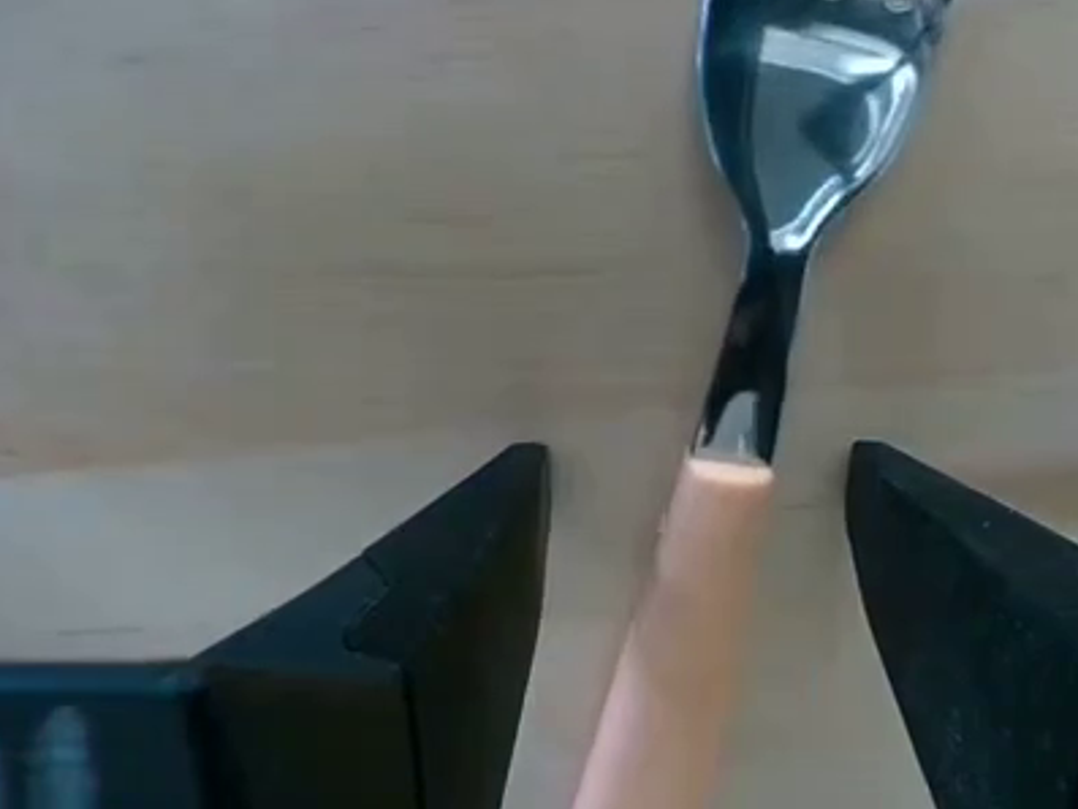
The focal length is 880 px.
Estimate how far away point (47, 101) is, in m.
0.092
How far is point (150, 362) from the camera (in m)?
0.106
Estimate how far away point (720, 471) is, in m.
0.109
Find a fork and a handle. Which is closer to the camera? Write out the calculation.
Fork: at (818, 42), depth ≈ 8.9 cm
Handle: at (650, 775), depth ≈ 12.7 cm
Depths: 8.9 < 12.7
Closer to the camera: fork
